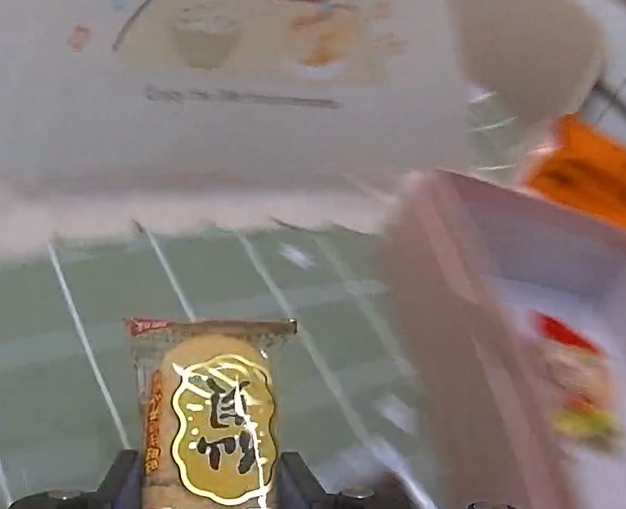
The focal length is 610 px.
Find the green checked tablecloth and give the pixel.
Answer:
(40,335)

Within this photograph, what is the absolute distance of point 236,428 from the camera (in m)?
0.138

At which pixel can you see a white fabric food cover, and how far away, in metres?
(169, 28), 0.295 metres

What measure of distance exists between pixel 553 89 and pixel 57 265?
1.168m

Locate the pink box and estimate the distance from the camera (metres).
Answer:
[576, 346], 0.360 metres

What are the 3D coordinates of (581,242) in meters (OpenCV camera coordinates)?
(0.187, -0.012, 0.393)

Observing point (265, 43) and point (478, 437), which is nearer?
point (478, 437)

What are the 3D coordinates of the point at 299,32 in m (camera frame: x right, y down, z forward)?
(-0.004, -0.129, 0.339)

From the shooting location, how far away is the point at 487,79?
1.253m

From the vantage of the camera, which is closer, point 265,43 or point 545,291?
point 265,43

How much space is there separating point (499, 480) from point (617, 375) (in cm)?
19.5

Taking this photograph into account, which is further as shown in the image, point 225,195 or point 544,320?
point 544,320

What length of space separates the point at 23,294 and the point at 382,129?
244 millimetres

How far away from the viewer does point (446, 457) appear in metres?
0.265

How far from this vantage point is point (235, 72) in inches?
12.67

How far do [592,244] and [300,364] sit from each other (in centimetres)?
24.3

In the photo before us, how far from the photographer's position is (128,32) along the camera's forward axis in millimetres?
282

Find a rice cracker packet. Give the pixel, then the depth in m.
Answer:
(211, 424), 0.138 m

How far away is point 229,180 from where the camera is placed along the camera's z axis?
0.333 metres

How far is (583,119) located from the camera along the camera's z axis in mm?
1229

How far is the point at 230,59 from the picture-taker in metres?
0.319
